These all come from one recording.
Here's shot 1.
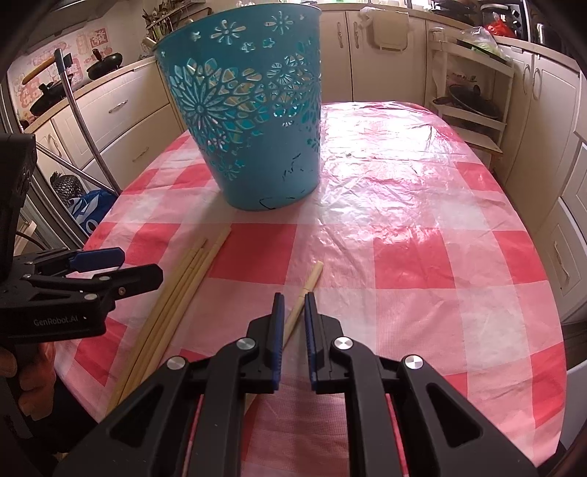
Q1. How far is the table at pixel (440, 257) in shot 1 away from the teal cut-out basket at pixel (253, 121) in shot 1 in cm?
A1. 15.5

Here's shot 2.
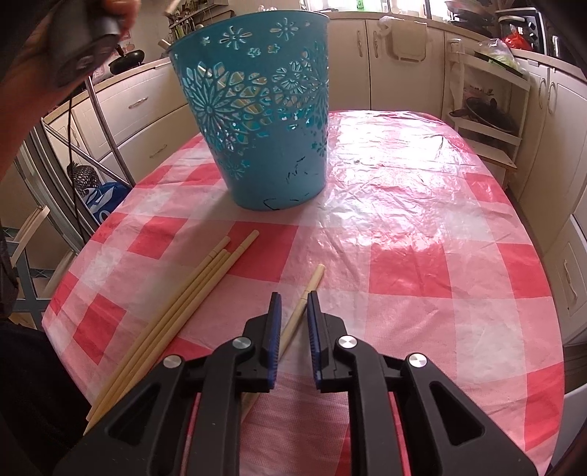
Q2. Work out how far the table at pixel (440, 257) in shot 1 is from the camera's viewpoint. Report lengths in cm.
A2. 13.5

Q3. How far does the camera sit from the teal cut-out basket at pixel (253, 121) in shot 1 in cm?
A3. 12.7

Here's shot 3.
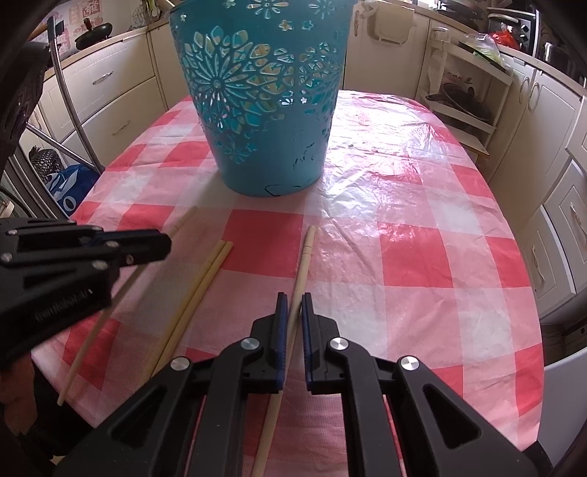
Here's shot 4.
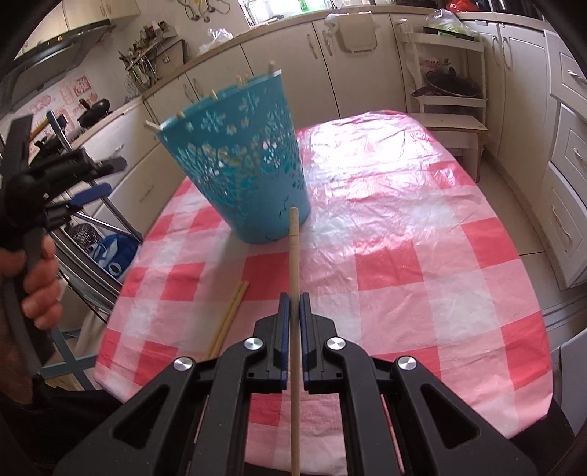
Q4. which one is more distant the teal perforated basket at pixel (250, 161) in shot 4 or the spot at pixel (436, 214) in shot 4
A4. spot at pixel (436, 214) in shot 4

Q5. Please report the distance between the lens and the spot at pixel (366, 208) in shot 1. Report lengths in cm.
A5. 17.6

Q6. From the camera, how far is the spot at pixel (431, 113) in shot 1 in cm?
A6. 30.1

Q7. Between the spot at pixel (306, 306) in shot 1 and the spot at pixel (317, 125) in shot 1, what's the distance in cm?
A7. 13.6

